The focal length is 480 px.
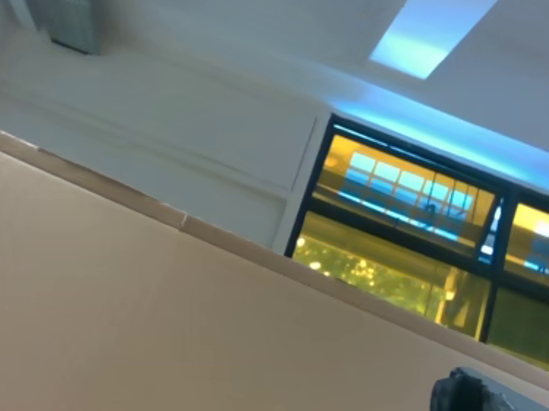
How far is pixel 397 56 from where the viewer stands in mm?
2432

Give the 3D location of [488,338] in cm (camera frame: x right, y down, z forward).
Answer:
(119.3, 75.4, 279.3)

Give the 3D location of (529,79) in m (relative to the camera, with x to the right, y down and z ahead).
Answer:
(1.308, -0.650, 2.648)

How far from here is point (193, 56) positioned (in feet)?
9.38

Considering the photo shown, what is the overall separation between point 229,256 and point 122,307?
0.655 feet

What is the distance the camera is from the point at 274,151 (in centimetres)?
284.1

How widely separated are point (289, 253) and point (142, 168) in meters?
0.96

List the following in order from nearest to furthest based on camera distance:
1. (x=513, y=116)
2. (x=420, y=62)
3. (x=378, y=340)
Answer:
(x=378, y=340)
(x=420, y=62)
(x=513, y=116)

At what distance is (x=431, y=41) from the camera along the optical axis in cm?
227.0

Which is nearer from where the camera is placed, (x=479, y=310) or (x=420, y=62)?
(x=420, y=62)

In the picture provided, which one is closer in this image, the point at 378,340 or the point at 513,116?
the point at 378,340

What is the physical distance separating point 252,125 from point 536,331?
2.02 metres

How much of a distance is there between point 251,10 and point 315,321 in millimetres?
2178

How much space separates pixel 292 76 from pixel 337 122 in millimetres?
412

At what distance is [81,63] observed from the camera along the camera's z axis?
108.90 inches

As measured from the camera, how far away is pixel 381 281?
9.241ft

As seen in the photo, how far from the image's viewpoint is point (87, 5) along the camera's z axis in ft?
8.01

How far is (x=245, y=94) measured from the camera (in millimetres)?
2899

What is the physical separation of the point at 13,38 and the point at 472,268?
119.27 inches

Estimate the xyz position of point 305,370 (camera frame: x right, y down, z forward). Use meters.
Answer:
(0.050, 0.278, 0.796)

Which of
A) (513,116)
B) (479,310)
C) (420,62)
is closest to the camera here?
(420,62)

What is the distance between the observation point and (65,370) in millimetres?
693
